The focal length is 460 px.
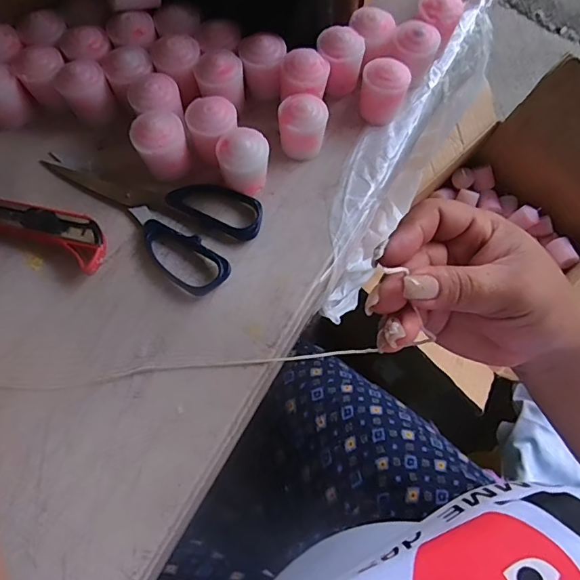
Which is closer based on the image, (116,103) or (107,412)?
(107,412)

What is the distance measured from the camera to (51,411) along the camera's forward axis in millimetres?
301

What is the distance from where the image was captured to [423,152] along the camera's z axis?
55.9cm

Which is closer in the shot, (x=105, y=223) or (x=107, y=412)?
(x=107, y=412)

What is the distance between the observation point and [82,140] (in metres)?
0.382

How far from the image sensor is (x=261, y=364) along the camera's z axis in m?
0.321

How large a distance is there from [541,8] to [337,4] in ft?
5.185

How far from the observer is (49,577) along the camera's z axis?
0.271 m

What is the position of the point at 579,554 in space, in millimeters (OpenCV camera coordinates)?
(119, 109, 188)

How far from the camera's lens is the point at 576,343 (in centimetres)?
23.4

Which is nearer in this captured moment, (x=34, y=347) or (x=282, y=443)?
(x=34, y=347)

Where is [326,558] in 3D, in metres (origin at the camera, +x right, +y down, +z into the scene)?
(0.029, 0.207, 0.353)

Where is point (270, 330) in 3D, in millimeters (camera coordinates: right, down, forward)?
(-14, 29, 329)

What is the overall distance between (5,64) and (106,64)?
78mm

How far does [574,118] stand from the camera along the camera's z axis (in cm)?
71.9

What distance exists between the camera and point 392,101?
0.364m

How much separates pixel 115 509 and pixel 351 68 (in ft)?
1.206

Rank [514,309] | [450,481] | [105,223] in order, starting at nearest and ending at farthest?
[514,309] → [105,223] → [450,481]

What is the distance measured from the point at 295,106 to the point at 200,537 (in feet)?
1.414

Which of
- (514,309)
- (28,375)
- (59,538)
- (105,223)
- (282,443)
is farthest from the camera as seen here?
(282,443)

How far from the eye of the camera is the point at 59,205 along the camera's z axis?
0.357m

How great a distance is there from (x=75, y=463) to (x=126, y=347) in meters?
0.079

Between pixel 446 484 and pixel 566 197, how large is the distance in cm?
59.4
